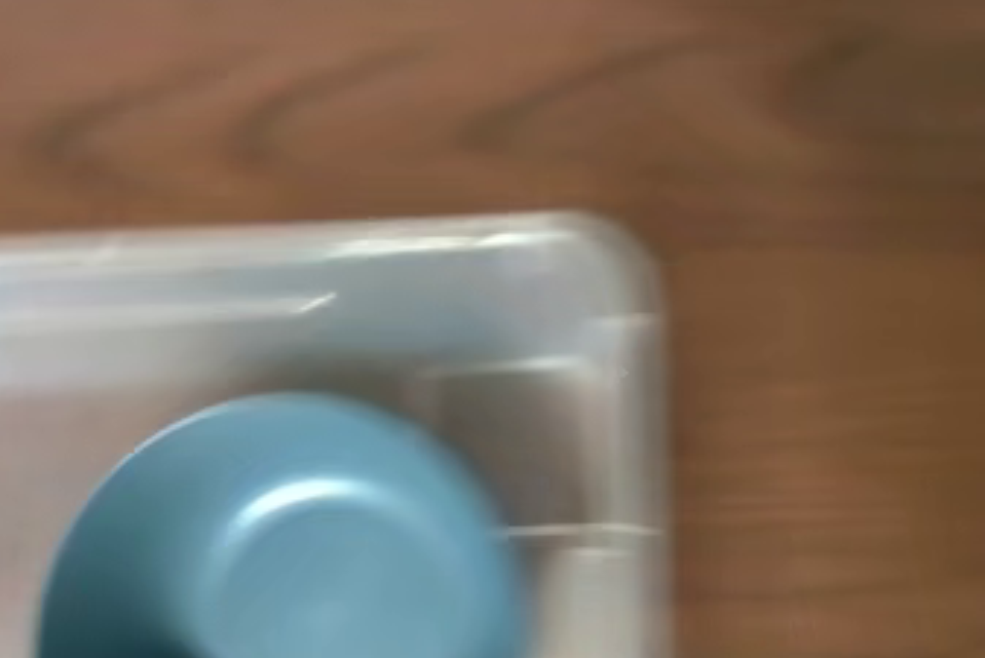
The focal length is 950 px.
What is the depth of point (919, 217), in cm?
39.6
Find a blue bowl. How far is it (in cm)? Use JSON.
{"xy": [287, 562], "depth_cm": 35.8}
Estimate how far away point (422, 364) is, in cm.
39.1
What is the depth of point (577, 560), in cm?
38.3
